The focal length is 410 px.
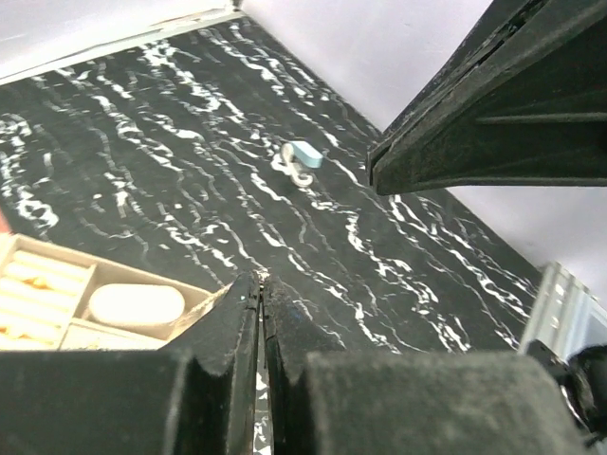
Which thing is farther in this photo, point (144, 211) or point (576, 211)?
point (576, 211)

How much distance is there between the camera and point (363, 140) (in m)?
0.712

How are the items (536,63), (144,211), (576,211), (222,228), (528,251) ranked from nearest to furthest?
(536,63), (144,211), (222,228), (576,211), (528,251)

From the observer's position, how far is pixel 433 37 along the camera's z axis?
26.02 inches

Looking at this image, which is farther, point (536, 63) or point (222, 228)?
point (222, 228)

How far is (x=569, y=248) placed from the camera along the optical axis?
2.349 ft

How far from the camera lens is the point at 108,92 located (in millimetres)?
530

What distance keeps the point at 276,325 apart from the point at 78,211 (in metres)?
0.409

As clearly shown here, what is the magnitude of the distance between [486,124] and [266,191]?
1.431 ft

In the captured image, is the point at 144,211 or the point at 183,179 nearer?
the point at 144,211

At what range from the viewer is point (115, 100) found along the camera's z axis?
52.7 centimetres

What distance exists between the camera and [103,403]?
0.029 metres

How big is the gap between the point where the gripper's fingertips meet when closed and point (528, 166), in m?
0.099

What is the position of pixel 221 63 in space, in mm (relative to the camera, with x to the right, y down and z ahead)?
(-135, -268, 664)

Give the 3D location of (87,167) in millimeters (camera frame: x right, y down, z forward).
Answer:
(-251, -70, 456)

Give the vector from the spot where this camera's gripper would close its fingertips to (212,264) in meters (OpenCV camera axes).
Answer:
(-0.087, 0.023, 0.310)

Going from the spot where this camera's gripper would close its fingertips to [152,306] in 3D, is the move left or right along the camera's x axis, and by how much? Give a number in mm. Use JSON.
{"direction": "left", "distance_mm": 105}

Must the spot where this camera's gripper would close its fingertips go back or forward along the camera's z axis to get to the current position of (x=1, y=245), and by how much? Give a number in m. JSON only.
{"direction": "forward", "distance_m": 0.148}

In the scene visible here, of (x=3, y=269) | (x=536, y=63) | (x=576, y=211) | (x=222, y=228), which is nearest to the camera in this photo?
(x=536, y=63)

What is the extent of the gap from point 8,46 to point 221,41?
335 millimetres

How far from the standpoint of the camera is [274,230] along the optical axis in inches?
20.62

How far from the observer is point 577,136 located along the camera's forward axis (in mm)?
140

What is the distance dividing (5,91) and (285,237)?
1.262 ft

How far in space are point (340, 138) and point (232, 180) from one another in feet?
0.748

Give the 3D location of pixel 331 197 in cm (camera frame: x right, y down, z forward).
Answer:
(3.9, -4.3, 60.1)

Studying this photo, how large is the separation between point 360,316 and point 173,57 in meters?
0.477

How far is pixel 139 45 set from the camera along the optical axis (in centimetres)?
60.6
